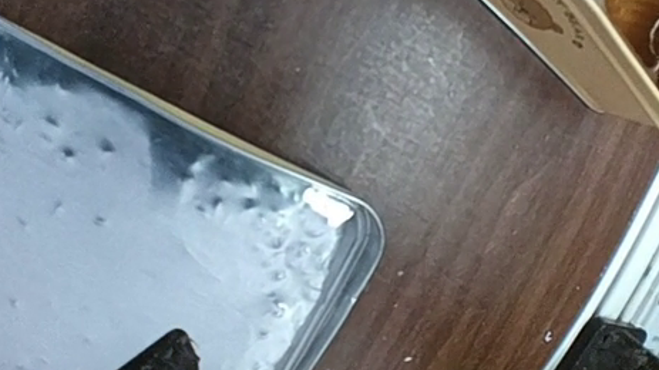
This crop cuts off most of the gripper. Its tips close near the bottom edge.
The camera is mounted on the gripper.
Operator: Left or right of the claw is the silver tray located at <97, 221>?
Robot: left
